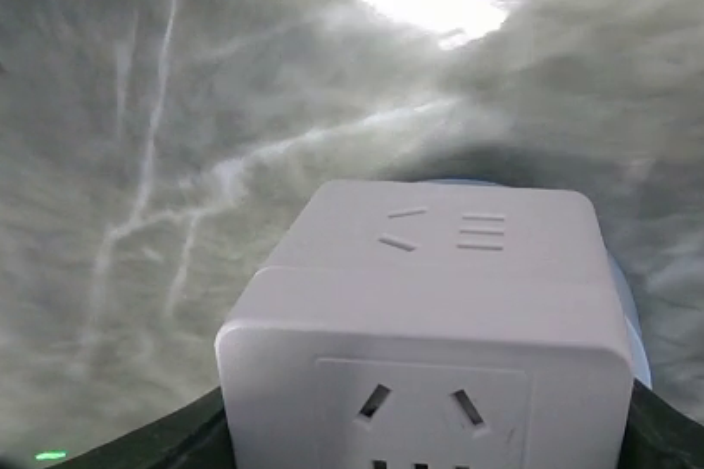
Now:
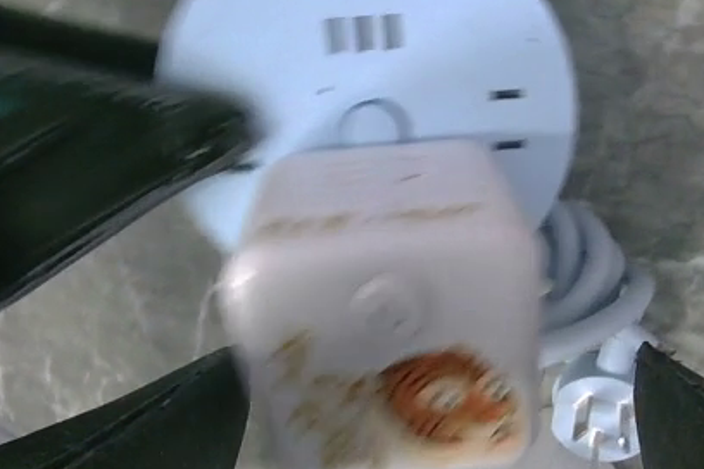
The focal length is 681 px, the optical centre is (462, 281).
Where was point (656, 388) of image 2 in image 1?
on the gripper
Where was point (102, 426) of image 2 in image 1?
on the gripper
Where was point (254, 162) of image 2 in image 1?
moved
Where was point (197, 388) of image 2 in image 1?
on the gripper
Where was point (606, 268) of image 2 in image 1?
moved
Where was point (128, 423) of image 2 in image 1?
on the gripper
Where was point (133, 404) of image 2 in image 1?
on the gripper
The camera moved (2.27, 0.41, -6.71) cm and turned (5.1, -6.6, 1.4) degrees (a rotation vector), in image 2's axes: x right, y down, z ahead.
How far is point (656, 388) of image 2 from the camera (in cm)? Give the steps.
Same point in image 1: it moves with the camera, so can't triangulate
Depth ≈ 13.2 cm
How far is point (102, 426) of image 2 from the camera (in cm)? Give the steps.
Same point in image 1: it moves with the camera, so can't triangulate
Depth ≈ 9.8 cm
